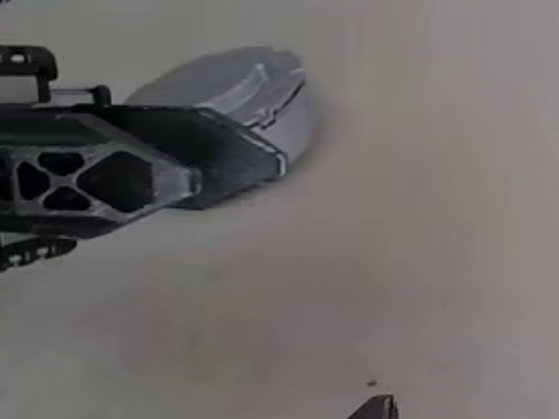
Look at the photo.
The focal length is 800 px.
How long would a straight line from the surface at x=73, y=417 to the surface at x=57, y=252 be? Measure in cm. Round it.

About 7 centimetres.

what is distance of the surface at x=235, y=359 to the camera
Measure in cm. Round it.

About 27 centimetres.

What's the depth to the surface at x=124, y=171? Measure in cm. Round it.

About 19 centimetres.

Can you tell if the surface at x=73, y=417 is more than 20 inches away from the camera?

No.

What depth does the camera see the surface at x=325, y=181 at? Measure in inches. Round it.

About 14 inches.

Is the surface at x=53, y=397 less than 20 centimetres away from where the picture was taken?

No.

